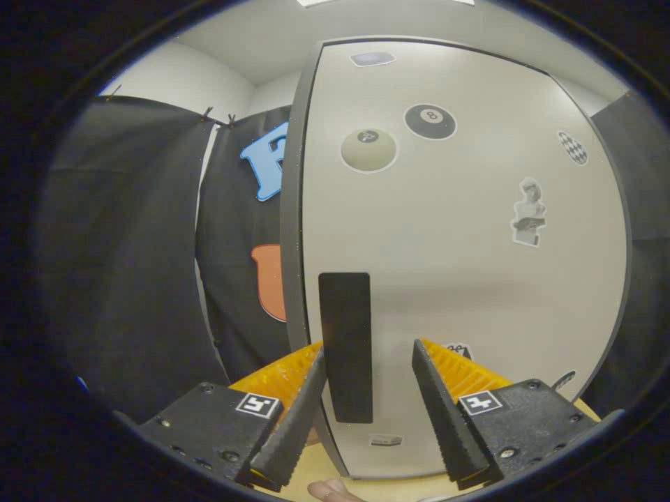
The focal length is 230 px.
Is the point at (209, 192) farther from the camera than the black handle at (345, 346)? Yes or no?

yes

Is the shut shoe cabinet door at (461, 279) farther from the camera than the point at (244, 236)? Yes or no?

no

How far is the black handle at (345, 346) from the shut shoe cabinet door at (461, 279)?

about 9.3 cm

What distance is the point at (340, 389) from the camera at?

about 12.6 cm

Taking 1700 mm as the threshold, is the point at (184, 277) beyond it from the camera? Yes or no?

no

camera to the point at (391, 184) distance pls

about 15.0 cm

